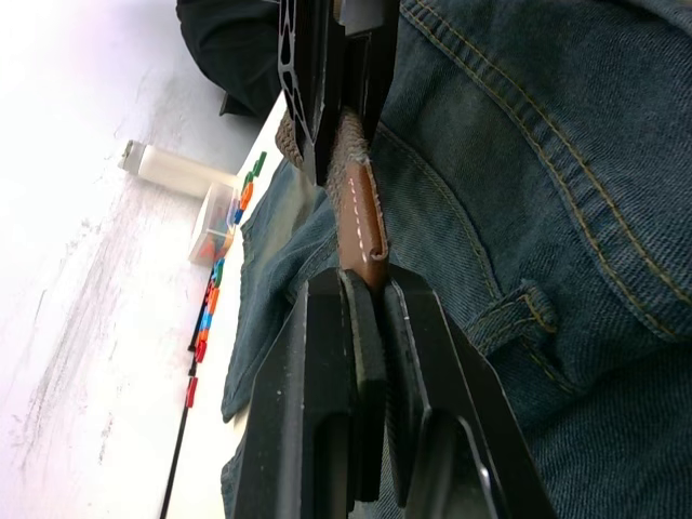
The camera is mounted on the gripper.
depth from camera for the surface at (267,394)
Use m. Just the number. 0.061
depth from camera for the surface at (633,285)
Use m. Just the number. 0.088
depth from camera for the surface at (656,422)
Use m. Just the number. 0.088
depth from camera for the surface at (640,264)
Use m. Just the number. 0.089
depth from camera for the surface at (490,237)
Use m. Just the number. 0.145
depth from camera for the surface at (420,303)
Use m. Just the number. 0.072
